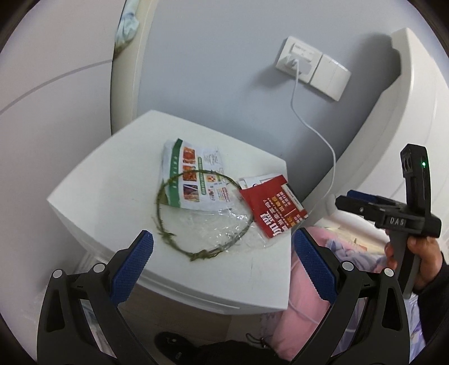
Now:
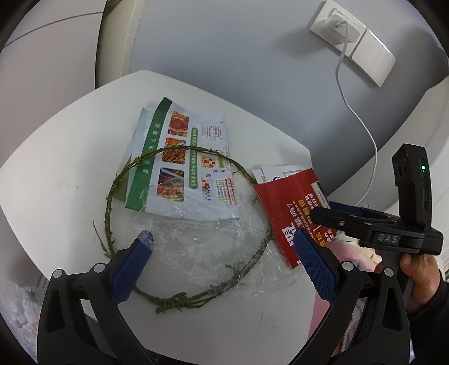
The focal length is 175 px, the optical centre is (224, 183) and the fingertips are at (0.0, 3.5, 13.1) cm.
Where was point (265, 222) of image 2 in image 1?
[248, 211]
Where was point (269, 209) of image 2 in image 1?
[250, 203]
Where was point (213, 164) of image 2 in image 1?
[213, 179]
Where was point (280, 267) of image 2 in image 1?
[260, 236]
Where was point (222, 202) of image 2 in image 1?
[221, 201]
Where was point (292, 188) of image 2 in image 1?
[266, 190]
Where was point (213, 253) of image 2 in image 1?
[218, 227]
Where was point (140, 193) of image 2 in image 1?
[175, 198]
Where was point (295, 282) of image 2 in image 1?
[271, 245]
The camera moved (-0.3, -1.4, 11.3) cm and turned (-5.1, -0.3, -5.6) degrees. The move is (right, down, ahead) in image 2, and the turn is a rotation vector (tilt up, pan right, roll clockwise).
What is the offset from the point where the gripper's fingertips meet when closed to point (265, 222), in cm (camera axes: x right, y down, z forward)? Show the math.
In image 1: (248, 211)
Lens distortion: small
With the camera's turn undone = (248, 211) rotated by (5.1, 0.3, 5.6) degrees = (247, 197)
Shift in y = 197 - 222 = -25 px
Pixels from centre = 197 - 183 = 14 px
Depth = (focal length × move down - pixels from centre × move ahead) / shift = (175 × (-1.4) - 14 × 11.3) / (-25) = (-245 - 158.2) / (-25) = -403.2 / (-25) = 16.1 cm
Right of the camera ≈ 3.9 cm
Down from the camera ≈ 3.8 cm
Offset = (right, down, depth) - fingertips = (3.9, 3.8, 16.1) - (0.0, 3.5, 13.1) = (3.9, 0.3, 3.0) cm
Between the fingers? no
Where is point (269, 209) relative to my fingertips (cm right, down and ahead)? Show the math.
In image 1: (250, 203)
Lens distortion: small
With the camera's turn undone = (250, 203) rotated by (5.1, 0.3, 5.6) degrees = (249, 190)
Shift in x = 249 - 269 = -20 px
Pixels from centre = 249 - 224 = 25 px
Depth = (focal length × move right - pixels from centre × move ahead) / shift = (175 × (-0.3) - 25 × 11.3) / (-20) = (-52.5 - 282.5) / (-20) = -335 / (-20) = 16.8 cm
Right of the camera ≈ 4.4 cm
Down from the camera ≈ 2.6 cm
Offset = (right, down, depth) - fingertips = (4.4, 2.6, 16.8) - (0.0, 3.5, 13.1) = (4.4, -0.9, 3.7) cm
Between the fingers? no
